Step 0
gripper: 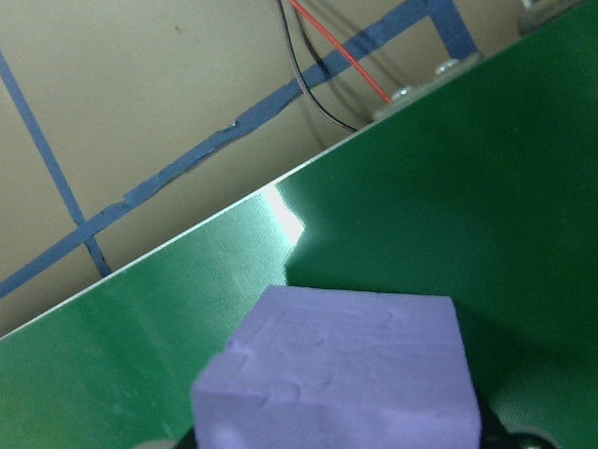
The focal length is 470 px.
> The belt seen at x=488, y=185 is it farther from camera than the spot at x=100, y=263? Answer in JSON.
{"result": false}
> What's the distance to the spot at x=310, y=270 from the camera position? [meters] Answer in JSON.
{"result_m": 0.154}
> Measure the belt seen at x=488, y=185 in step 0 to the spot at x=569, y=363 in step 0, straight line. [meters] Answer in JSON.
{"result_m": 0.053}
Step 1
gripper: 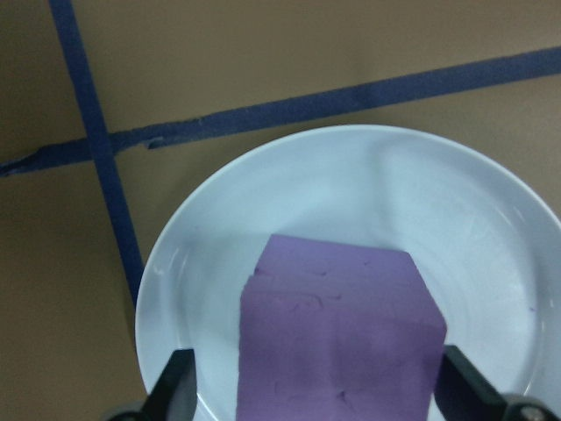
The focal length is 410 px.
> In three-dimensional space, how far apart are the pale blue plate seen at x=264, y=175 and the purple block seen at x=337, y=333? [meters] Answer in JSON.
{"result_m": 0.071}
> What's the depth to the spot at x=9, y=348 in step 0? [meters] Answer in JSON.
{"result_m": 0.231}
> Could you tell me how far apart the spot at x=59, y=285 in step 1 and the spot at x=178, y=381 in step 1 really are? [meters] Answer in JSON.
{"result_m": 0.108}
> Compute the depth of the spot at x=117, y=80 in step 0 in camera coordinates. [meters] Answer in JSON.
{"result_m": 0.261}
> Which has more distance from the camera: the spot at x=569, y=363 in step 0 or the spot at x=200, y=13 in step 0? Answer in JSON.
{"result": "spot at x=200, y=13 in step 0"}
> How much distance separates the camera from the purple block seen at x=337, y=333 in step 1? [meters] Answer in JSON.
{"result_m": 0.124}
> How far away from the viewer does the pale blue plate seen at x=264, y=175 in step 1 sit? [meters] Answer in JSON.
{"result_m": 0.166}
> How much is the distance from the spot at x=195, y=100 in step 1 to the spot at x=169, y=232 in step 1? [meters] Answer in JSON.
{"result_m": 0.057}
